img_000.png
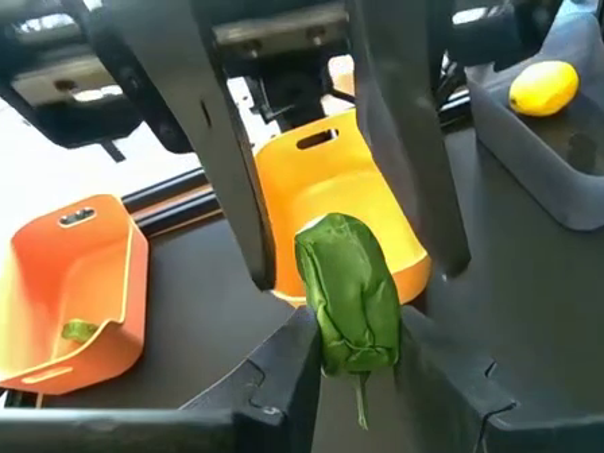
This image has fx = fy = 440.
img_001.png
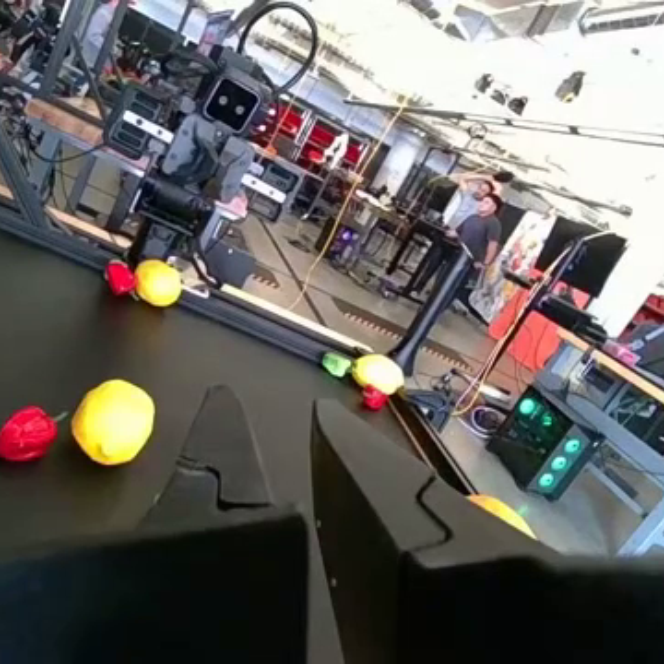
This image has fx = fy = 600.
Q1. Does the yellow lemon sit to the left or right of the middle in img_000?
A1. Right.

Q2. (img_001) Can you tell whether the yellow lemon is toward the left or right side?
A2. Left.

